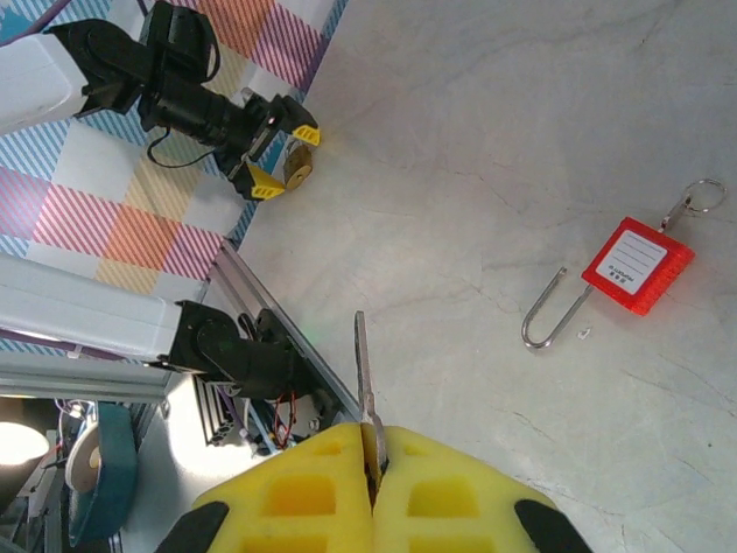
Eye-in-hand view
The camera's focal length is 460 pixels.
1. Between the spot at pixel (391, 33) and the spot at pixel (104, 235), which is at greater depth? Reply in plain English.
The farther one is the spot at pixel (104, 235).
2. Is the spot at pixel (433, 349) out past 600 mm from the camera?
No.
3. Which is at a greater distance from the camera, the spot at pixel (49, 20) or the spot at pixel (615, 202)? Reply in plain English.
The spot at pixel (49, 20).
4. Looking at this photo, what's the depth of the spot at pixel (467, 313)? Reply in plain English.
Looks like 366 mm.
5. If I'm looking through this camera, how far away is the spot at pixel (78, 159)? Reply in plain English.
597 mm.
6. Between the spot at pixel (49, 20) and the spot at pixel (78, 159), how far is it? Reply in plain English.
Around 163 mm, point to point.
